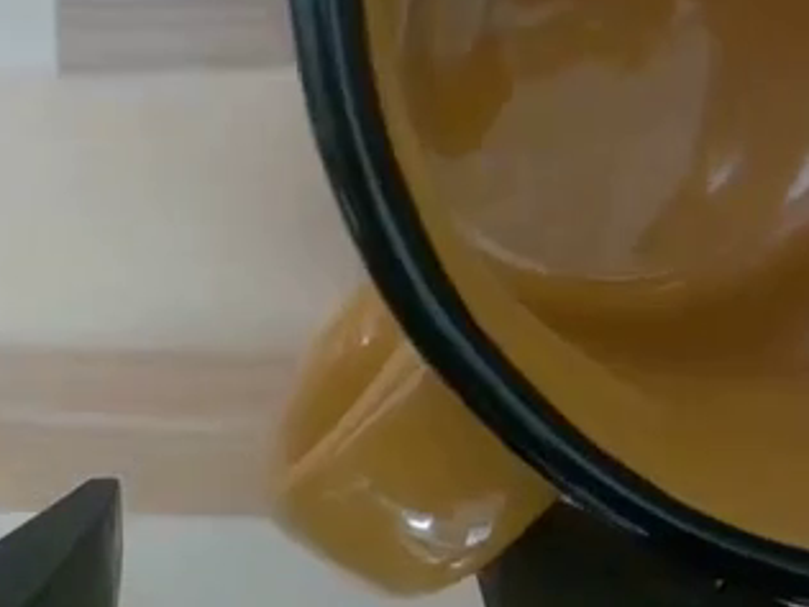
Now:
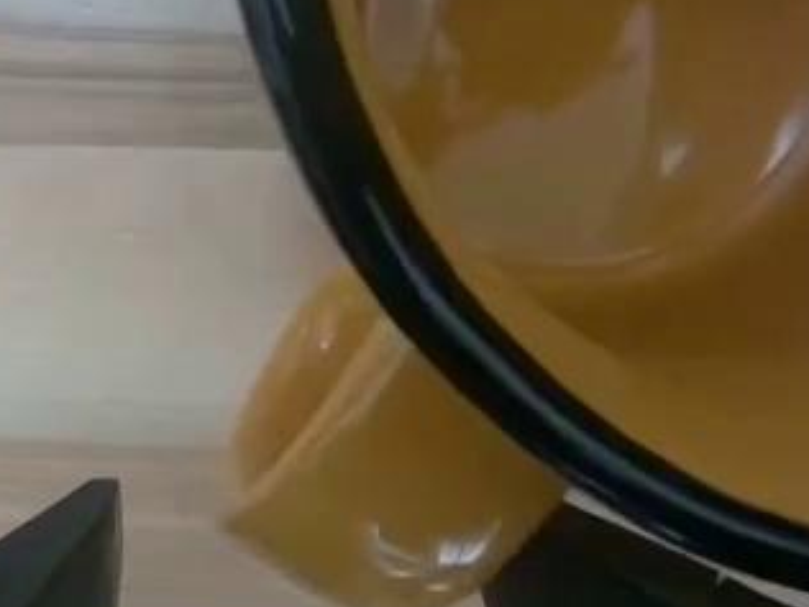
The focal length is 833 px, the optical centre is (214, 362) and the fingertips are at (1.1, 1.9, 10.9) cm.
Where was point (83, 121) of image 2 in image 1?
[195, 46]
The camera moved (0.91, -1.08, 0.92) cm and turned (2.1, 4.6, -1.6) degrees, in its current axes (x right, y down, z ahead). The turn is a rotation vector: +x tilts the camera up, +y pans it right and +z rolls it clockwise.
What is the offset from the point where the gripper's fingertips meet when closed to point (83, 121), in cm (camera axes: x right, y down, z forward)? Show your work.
Same point in image 1: (195, 46)
Lens distortion: small
Without the rotation = (195, 46) rotated by (-2.1, -4.6, 1.6) degrees = (137, 78)
Parallax in x = 137 − 83 = 54 px
Pixels from centre = 137 − 214 = -77 px
Depth = (focal length × move right − pixels from centre × move ahead) / parallax = (833 × 0.91 − (-77) × 0.92) / 54 = (758.03 − (-70.84)) / 54 = 828.87 / 54 = 15.3 cm
Right of the camera = (x − centre x) × depth / focal length = (83 − 214) × 15.3 / 833 = -2.4 cm
Down from the camera = (y − centre y) × depth / focal length = (121 − 362) × 15.3 / 833 = -4.4 cm
From the fingertips = (right, down, depth) − fingertips = (-2.4, -4.4, 15.3) − (1.1, 1.9, 10.9) = (-3.5, -6.3, 4.4) cm
Between the fingers? no
